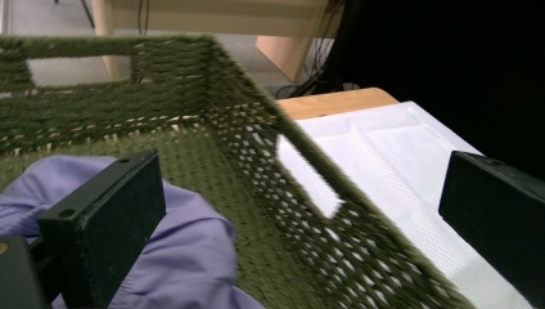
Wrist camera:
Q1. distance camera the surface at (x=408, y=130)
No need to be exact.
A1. 0.50 meters

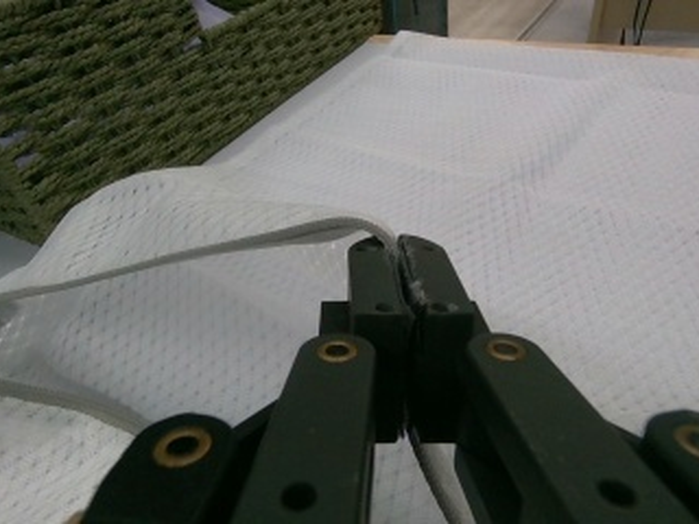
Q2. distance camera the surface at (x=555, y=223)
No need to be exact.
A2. 0.23 meters

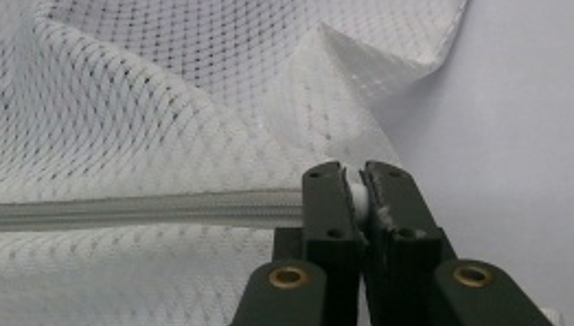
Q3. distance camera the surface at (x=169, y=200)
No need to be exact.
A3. 0.18 meters

